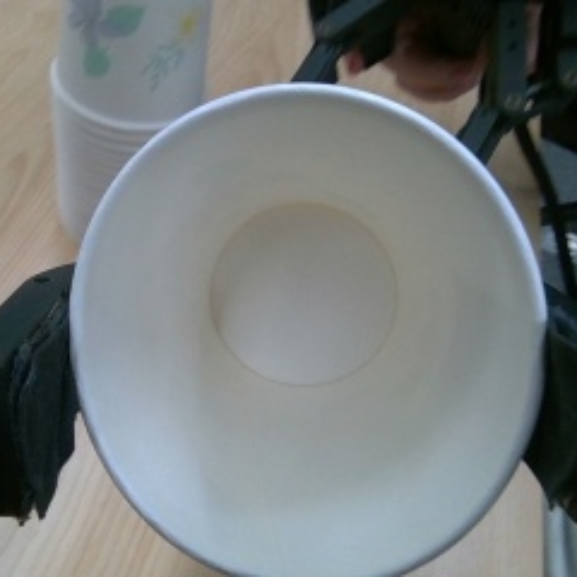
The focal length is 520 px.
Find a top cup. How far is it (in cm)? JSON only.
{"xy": [133, 42], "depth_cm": 19.8}
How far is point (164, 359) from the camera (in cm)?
10.1
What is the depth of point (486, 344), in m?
0.088
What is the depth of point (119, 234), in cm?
8.8
